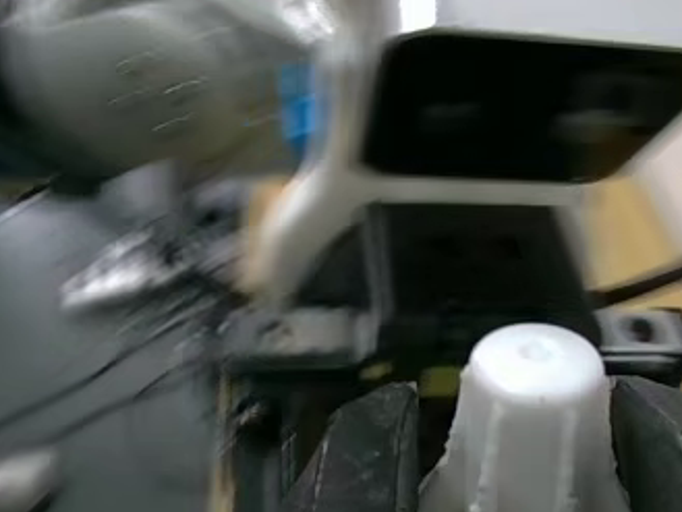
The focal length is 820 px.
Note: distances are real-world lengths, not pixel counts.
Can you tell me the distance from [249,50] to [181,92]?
0.067ft

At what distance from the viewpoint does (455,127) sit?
0.120m

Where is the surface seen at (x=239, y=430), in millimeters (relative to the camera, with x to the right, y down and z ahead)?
(-16, 29, 134)

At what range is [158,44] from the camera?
0.650 feet

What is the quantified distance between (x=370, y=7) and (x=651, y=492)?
67 millimetres

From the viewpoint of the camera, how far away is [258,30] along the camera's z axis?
0.638ft

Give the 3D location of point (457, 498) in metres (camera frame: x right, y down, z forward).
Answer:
(0.013, 0.027, 0.086)

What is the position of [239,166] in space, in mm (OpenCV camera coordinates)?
(-26, -23, 219)

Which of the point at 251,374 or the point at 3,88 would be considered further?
the point at 3,88

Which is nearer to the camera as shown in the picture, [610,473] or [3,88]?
[610,473]

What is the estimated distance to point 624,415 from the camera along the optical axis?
3.62 inches

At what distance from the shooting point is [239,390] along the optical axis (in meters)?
0.131

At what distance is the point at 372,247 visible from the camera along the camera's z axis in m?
0.138

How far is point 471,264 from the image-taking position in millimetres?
135

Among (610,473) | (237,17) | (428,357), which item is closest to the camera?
(610,473)

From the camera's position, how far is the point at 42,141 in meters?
0.230

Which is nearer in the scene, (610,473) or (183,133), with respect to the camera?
(610,473)

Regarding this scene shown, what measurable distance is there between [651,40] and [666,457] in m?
0.051

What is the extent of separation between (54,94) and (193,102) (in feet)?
0.123

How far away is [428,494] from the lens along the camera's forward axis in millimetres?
91

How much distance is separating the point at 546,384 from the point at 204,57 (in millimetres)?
142

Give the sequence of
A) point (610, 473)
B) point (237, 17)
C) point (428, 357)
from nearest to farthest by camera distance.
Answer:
point (610, 473) < point (428, 357) < point (237, 17)

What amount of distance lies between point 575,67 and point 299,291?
7.3cm
